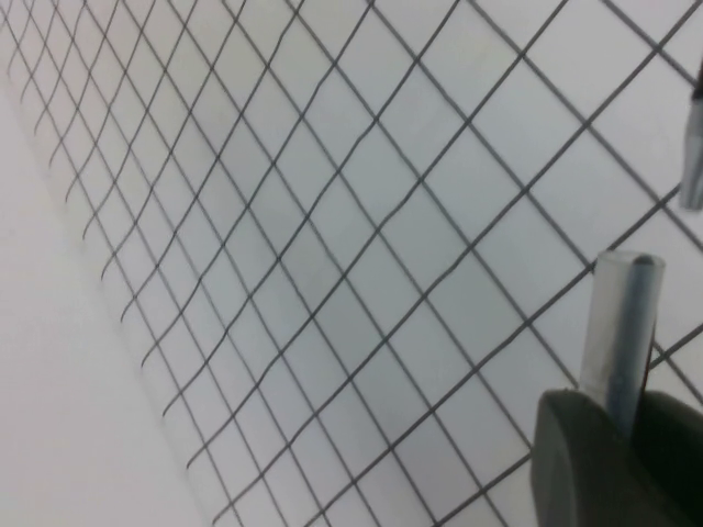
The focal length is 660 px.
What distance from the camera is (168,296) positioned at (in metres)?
0.632

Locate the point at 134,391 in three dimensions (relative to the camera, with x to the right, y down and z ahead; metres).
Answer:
(-0.198, 0.111, 0.622)

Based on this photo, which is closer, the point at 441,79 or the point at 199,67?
the point at 441,79

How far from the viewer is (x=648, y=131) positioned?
322 millimetres

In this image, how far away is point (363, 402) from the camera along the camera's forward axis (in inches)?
18.48

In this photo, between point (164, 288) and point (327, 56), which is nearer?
point (327, 56)

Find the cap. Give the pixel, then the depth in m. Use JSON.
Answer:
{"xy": [623, 331], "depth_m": 0.104}

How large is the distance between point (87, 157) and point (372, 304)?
0.426 metres

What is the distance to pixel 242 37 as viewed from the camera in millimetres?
530

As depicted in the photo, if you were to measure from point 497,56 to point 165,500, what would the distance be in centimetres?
44.0

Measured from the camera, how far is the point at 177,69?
1.952 ft

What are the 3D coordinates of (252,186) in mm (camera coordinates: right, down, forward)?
(-77, -70, 535)

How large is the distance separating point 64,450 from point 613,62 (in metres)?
0.489

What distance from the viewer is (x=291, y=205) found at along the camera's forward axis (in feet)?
1.656

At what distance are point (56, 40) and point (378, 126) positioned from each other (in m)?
0.495

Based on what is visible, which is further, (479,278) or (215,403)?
(215,403)

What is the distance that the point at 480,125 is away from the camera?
15.22 inches

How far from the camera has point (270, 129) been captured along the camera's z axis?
20.25 inches
